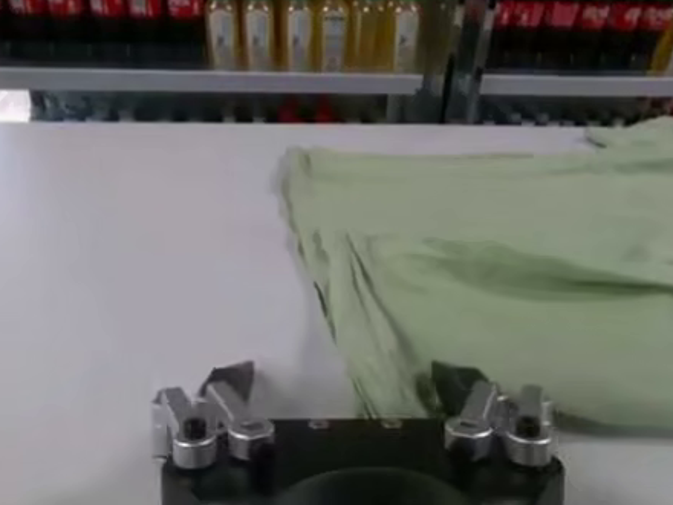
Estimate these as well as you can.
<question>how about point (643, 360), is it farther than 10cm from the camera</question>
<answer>yes</answer>
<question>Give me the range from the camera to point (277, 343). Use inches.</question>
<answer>10.1in</answer>
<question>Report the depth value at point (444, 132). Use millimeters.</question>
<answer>533mm</answer>
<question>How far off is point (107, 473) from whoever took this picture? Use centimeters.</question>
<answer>19.1cm</answer>
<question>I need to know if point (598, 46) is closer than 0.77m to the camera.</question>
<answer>no</answer>
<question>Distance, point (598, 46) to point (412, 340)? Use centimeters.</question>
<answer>110.9cm</answer>
